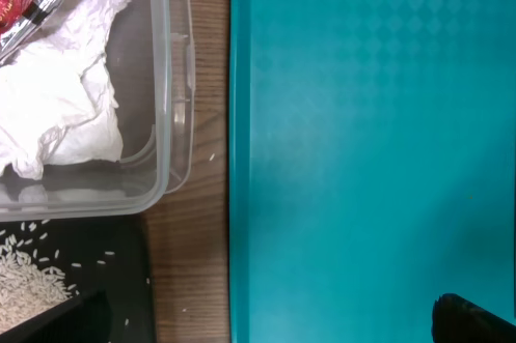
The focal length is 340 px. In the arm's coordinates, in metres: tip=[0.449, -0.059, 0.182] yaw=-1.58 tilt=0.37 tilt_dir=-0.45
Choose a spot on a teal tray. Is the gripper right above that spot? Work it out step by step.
Teal tray: pixel (373, 94)
Where the gripper would land: (235, 202)
Gap right in the picture ~ 0.115 m
Gap up in the picture ~ 0.089 m
Picture right, in the arm's axes = (cos(yaw), sin(yaw)) = (cos(-1.58), sin(-1.58)) = (-0.009, -1.000)
Picture up, in the arm's axes = (-sin(yaw), cos(yaw)) = (1.000, -0.009)
Move = gap right * picture right + gap up * picture up = 0.115 * (-0.009, -1.000) + 0.089 * (1.000, -0.009) = (0.088, -0.116) m
Goal = tip + move = (0.449, -0.059) + (0.088, -0.116) = (0.537, -0.175) m
Length of the move = sqrt(0.088**2 + (-0.116)**2) = 0.146 m
Lined up (within 0.02 m)? 0.146 >= 0.02, so no
